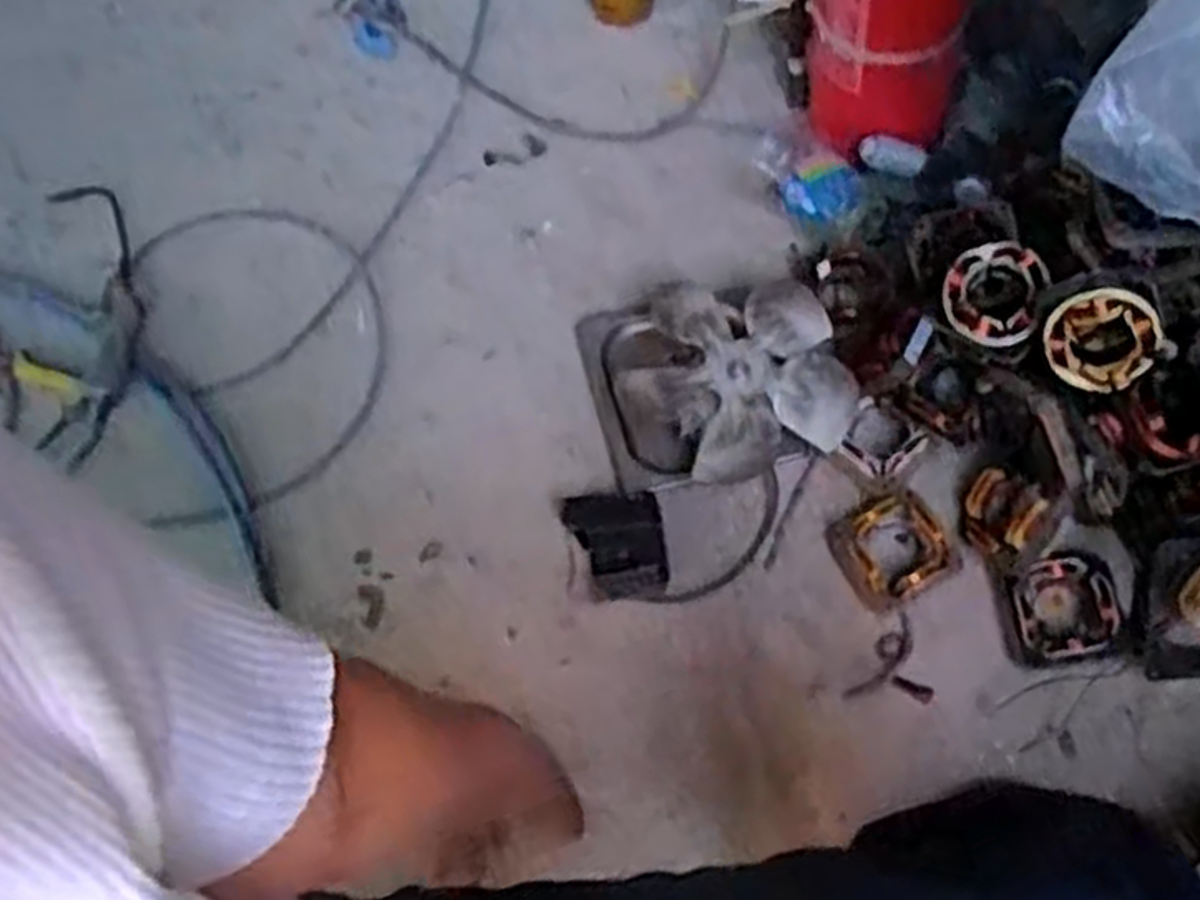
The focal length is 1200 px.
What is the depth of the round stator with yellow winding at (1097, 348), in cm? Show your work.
Edge pixels: (1041, 341), (1166, 341)
Actual size ~ 9.0 cm
Apparent size = 1166 - 1041 = 125 px
Depth = focal length * actual size / apparent size = 1200 * 9.0 / 125 = 86.4 cm
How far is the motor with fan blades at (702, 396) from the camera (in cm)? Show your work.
Edge pixels: (595, 408), (832, 337)
Actual size ~ 20.3 cm
Apparent size = sqrt((832 - 595)**2 + (408 - 337)**2) = 247 px
Depth = focal length * actual size / apparent size = 1200 * 20.3 / 247 = 98.6 cm
